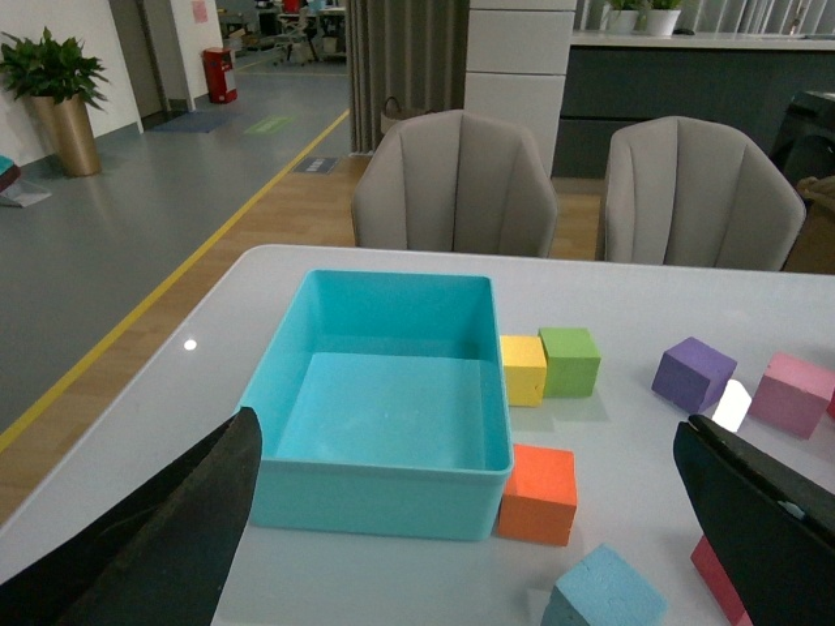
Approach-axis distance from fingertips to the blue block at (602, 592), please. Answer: The blue block at (602, 592) is 138 millimeters ahead.
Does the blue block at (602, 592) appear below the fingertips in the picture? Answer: Yes.
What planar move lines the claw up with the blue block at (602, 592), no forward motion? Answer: The move is 120 millimeters to the right and 274 millimeters down.
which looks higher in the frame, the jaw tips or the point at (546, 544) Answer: The jaw tips are higher in the frame.
